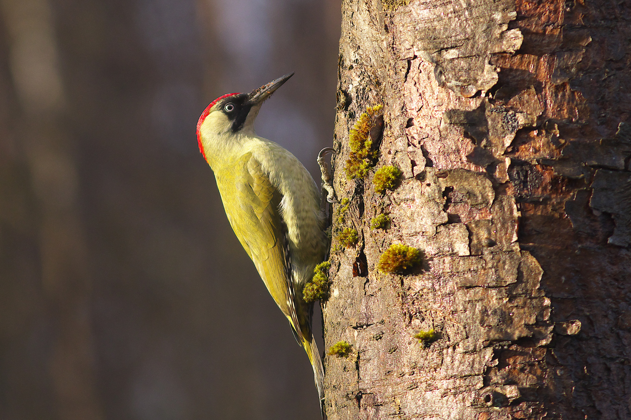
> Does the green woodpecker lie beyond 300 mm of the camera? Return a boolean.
true
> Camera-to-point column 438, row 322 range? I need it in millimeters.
Somewhere near 313 mm.
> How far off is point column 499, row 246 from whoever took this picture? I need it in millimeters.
304 mm from the camera.
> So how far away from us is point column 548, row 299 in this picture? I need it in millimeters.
Its depth is about 296 mm.
